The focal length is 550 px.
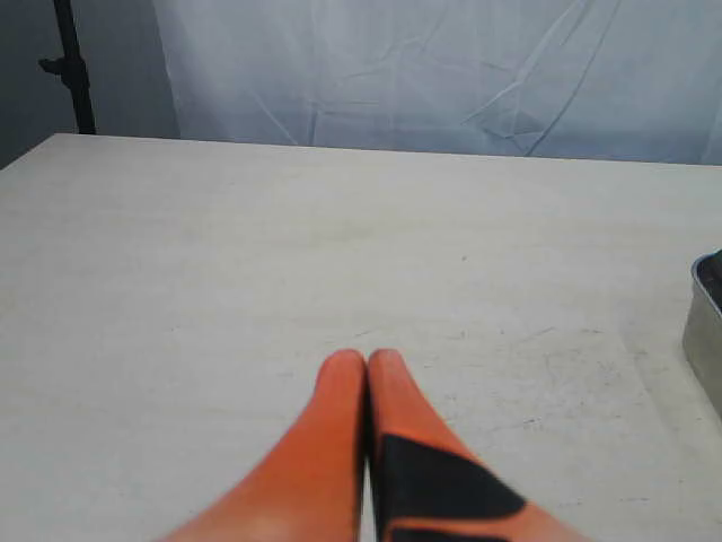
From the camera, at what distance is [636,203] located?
0.58 metres

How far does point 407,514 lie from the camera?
6.3 centimetres

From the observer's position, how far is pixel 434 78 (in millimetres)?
693

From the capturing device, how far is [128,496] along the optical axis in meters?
0.29

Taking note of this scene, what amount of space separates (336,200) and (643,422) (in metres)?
0.34

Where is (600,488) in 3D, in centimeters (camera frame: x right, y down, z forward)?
(12.9, 13.0, 30.0)

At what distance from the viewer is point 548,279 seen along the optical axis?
1.513ft

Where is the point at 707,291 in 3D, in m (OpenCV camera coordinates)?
(0.217, 0.029, 0.349)

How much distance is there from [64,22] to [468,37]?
19.35 inches

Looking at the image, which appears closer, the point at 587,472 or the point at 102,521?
the point at 102,521

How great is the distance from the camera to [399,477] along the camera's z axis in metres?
0.07

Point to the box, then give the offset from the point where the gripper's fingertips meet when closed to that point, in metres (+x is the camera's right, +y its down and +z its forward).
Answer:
[705, 328], offset (0.216, 0.020, 0.232)

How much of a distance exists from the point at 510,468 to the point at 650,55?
55.4 centimetres

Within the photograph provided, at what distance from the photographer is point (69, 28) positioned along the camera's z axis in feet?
2.27

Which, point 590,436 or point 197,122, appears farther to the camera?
point 197,122

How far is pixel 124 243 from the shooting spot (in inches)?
19.37

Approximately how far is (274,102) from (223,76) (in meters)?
0.07

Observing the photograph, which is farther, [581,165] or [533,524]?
[581,165]
